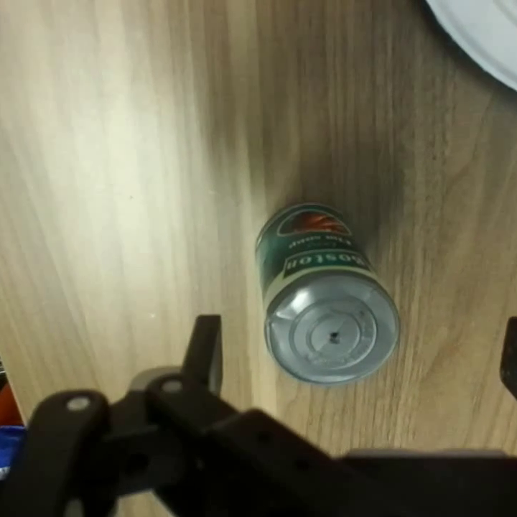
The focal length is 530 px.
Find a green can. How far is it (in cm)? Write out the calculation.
Pixel: (329, 294)
Edge pixels: (264, 329), (370, 265)
Size in pixels = √((370 − 264)² + (329 − 265)²) = 124 px
Real size ≈ 4.1 cm
Distance = focal length × real size / size in pixels = 530 × 4.1 / 124 = 17.5 cm
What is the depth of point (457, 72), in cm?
20.0
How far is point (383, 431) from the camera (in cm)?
28.8
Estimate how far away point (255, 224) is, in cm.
22.4
